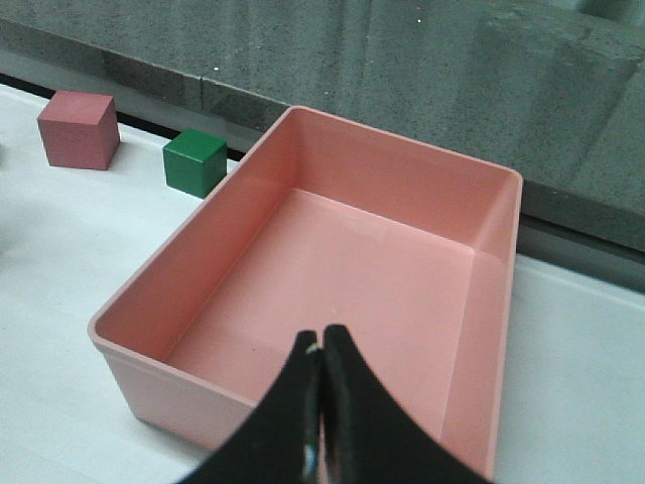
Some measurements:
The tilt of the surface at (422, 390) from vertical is 89 deg.
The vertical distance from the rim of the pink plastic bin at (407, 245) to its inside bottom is 0.094 metres.
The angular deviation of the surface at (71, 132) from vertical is 1 deg.
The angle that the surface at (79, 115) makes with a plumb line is 87 deg.
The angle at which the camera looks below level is 43 deg.
